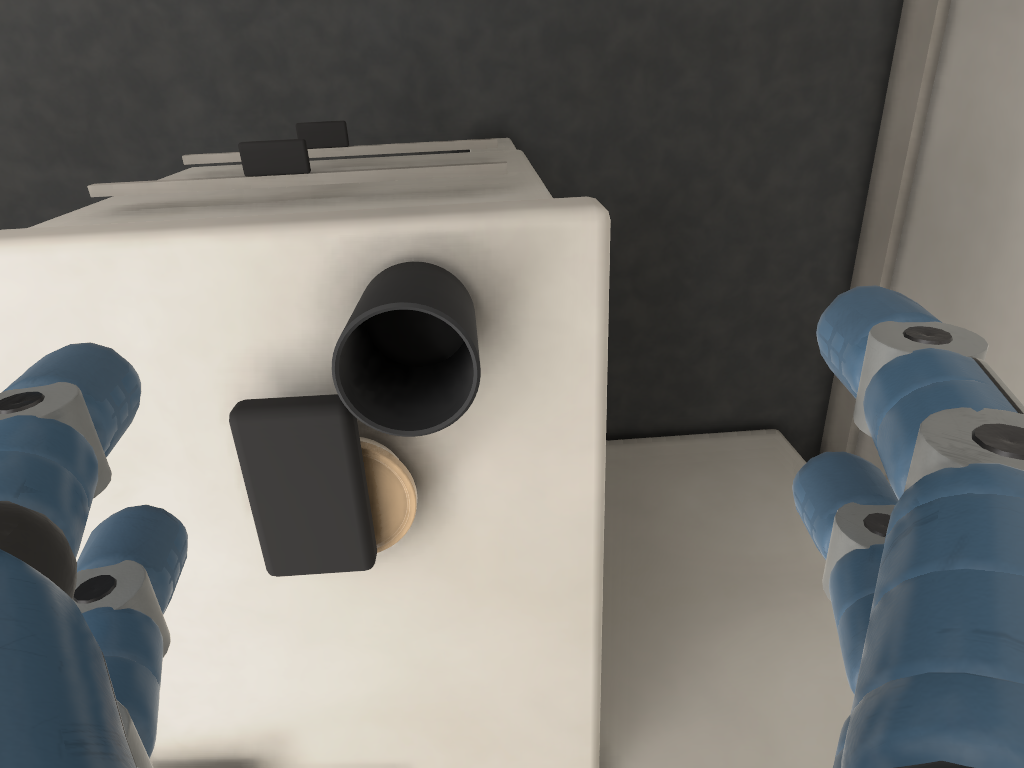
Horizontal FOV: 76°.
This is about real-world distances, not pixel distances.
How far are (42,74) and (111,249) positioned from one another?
87.0 centimetres

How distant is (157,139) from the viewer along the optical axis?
1.089m

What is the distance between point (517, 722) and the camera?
0.649 metres

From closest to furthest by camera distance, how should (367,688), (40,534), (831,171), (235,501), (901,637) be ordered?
(901,637), (40,534), (235,501), (367,688), (831,171)

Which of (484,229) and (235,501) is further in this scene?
(235,501)

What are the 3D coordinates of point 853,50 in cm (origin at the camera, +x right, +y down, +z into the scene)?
(56.6, -55.3, 109.5)

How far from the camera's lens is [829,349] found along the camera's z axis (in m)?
0.123

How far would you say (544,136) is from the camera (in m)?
1.124

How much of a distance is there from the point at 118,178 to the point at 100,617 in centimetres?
122.7

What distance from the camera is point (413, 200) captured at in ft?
1.961

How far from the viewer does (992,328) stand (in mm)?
953

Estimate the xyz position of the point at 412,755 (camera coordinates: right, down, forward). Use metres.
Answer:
(-0.100, 0.372, 0.661)

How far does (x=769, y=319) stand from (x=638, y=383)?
282mm

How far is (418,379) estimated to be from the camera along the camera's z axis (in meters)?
0.453

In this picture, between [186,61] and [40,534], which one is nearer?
[40,534]

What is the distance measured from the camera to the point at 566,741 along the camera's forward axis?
666 mm

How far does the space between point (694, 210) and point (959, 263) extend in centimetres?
42.0

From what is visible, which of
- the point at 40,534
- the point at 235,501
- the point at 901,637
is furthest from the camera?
the point at 235,501

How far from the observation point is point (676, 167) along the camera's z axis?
1.159 metres

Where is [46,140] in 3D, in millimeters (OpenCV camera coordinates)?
(-760, -398, 1079)

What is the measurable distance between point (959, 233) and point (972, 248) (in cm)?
3.7

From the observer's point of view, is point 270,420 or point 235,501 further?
point 235,501

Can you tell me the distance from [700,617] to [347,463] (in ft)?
2.232
